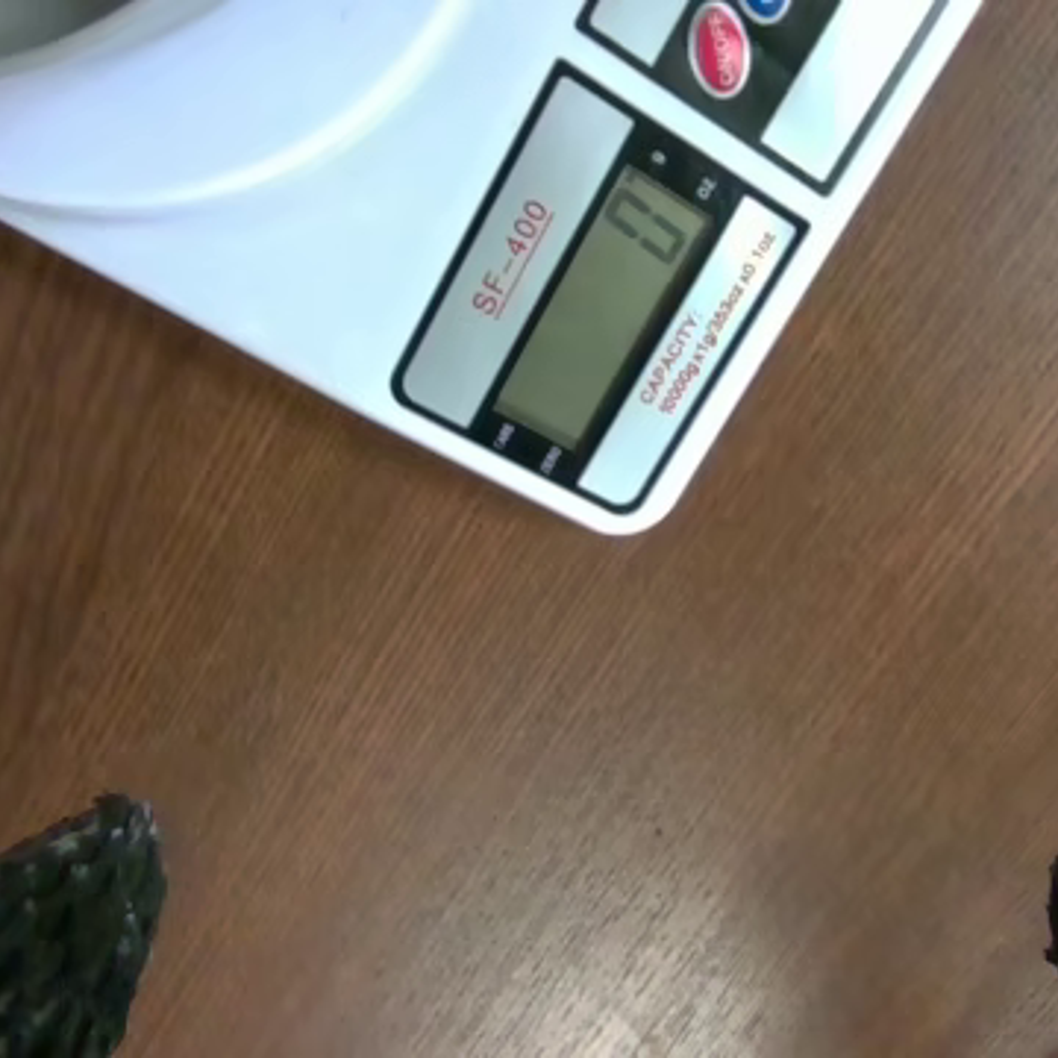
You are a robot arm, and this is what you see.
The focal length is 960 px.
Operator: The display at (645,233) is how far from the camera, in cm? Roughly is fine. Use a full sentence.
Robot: As far as I can tell, the display at (645,233) is 18 centimetres from the camera.
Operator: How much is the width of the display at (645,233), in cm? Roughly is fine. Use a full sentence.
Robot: Measured across, the display at (645,233) comes to 2 centimetres.
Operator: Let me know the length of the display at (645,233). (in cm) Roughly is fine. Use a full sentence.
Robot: At full length, the display at (645,233) measures close to 5 centimetres.
